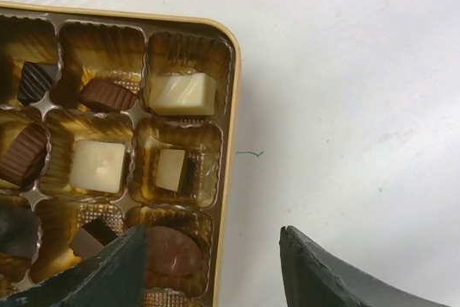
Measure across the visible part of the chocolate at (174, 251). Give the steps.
Real size: about 2.5 cm
Edge pixels: (174, 229), (174, 275)
Size in the image = 275 - 229 = 46 px
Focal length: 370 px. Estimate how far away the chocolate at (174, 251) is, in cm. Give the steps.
Distance = focal length * real size / size in the image = 370 * 2.5 / 46 = 20.1 cm
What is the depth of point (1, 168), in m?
0.197
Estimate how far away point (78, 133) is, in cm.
20.0
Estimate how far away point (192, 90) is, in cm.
20.1
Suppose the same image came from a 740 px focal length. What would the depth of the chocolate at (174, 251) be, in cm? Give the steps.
Distance = focal length * real size / size in the image = 740 * 2.5 / 46 = 40.2 cm
